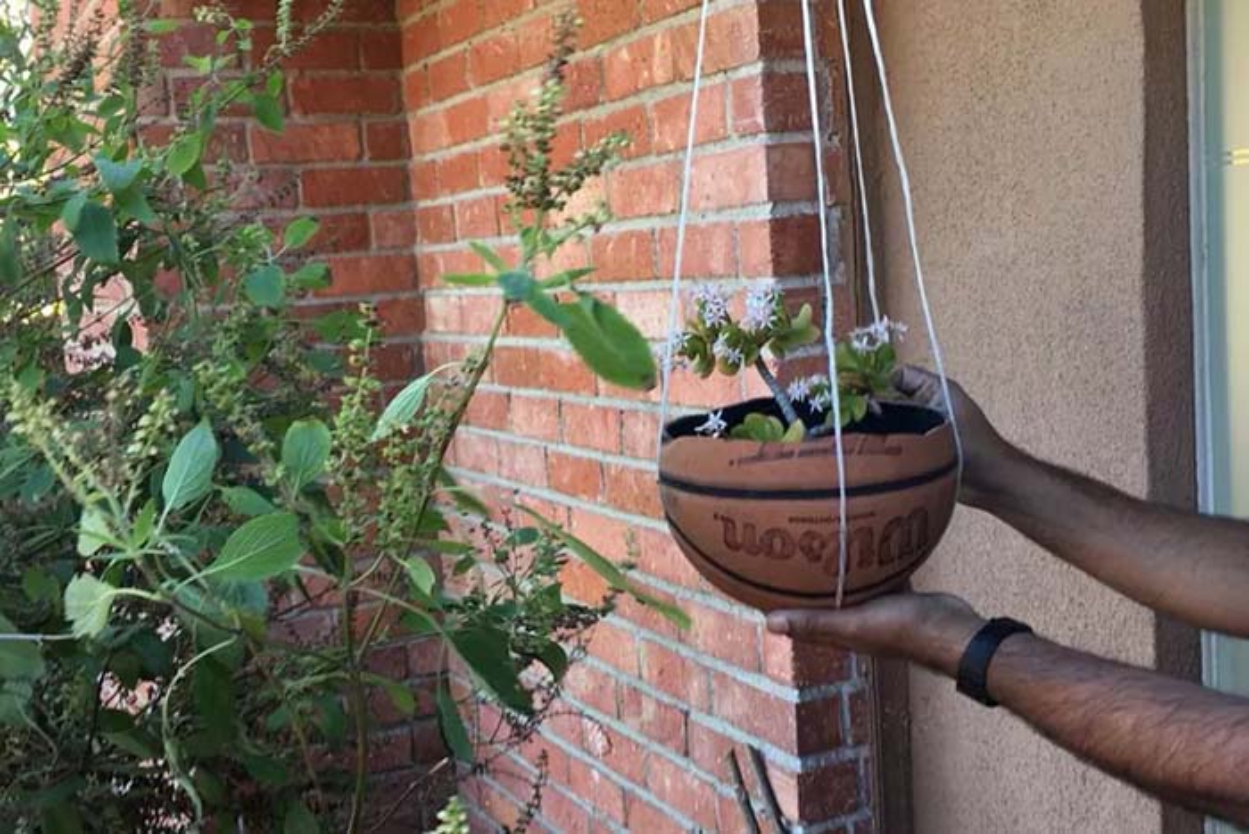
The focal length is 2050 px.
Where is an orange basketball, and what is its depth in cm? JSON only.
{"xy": [798, 504], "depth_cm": 158.9}
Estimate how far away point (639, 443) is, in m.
2.429
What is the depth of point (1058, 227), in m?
2.006
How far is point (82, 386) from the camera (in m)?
2.038
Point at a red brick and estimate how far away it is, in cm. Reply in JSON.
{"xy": [307, 143], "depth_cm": 313.6}
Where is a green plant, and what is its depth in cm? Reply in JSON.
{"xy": [778, 343], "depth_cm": 168.8}
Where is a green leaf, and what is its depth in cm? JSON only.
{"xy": [609, 570], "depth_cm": 150.0}
